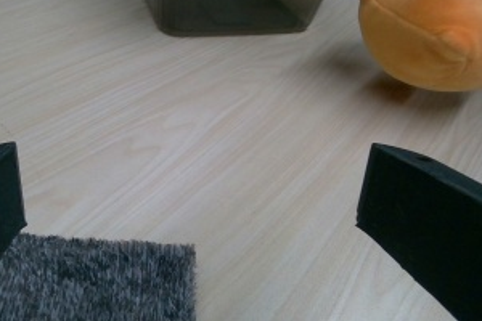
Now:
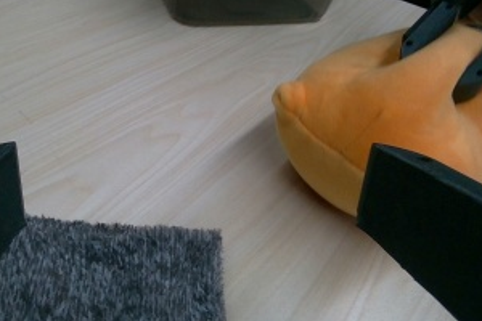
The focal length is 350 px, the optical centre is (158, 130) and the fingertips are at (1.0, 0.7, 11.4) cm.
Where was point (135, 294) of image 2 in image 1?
[105, 311]
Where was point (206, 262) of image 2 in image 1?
[178, 277]
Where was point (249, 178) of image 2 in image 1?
[228, 191]
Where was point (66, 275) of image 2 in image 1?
[37, 291]
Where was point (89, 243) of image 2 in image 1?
[61, 259]
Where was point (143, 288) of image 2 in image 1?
[113, 305]
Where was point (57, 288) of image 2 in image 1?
[26, 305]
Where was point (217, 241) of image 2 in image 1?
[190, 256]
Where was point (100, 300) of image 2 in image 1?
[69, 318]
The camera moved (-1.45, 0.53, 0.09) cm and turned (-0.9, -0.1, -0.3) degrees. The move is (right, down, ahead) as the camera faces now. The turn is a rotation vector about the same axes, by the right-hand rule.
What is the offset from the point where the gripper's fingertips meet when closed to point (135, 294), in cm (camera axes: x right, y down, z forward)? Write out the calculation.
Same point in image 1: (105, 311)
Lens distortion: small
Without the rotation = (105, 311) rotated by (0.9, 0.1, 0.3) degrees = (105, 304)
Parallax in x = 105 - 135 = -30 px
Pixels from centre = 105 - 158 = -53 px
Depth = (focal length * move right - pixels from centre * move ahead) / parallax = (350 * (-1.45) - (-53) * 0.09) / (-30) = (-507.5 - (-4.77)) / (-30) = -502.73 / (-30) = 16.8 cm
Right of the camera = (x - centre x) * depth / focal length = (135 - 158) * 16.8 / 350 = -1.1 cm
Down from the camera = (y - centre y) * depth / focal length = (294 - 130) * 16.8 / 350 = 7.9 cm
Offset = (right, down, depth) - fingertips = (-1.1, 7.9, 16.8) - (1.0, 0.7, 11.4) = (-2.1, 7.2, 5.4) cm
If I closed now, would that point be between the fingertips? no
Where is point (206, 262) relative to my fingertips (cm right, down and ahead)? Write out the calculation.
Same point in image 1: (178, 277)
Lens distortion: small
Without the rotation = (178, 277) rotated by (0.9, 0.1, 0.3) degrees = (178, 271)
Parallax in x = 178 - 206 = -28 px
Pixels from centre = 178 - 158 = 20 px
Depth = (focal length * move right - pixels from centre * move ahead) / parallax = (350 * (-1.45) - 20 * 0.09) / (-28) = (-507.5 - 1.8) / (-28) = -509.3 / (-28) = 18.2 cm
Right of the camera = (x - centre x) * depth / focal length = (206 - 158) * 18.2 / 350 = 2.5 cm
Down from the camera = (y - centre y) * depth / focal length = (262 - 130) * 18.2 / 350 = 6.9 cm
Offset = (right, down, depth) - fingertips = (2.5, 6.9, 18.2) - (1.0, 0.7, 11.4) = (1.5, 6.2, 6.8) cm
If I closed now, would that point be between the fingertips? no
